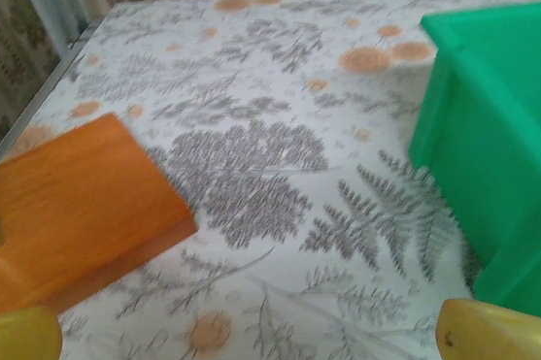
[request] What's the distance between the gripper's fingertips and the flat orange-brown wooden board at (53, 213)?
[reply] 16.5 centimeters away.
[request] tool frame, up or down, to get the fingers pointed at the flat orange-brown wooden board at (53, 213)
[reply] Go down.
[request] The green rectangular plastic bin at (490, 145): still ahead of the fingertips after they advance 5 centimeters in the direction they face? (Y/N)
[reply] Y.
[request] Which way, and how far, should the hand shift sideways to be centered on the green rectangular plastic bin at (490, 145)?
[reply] Approximately 10.5 centimeters to the right.
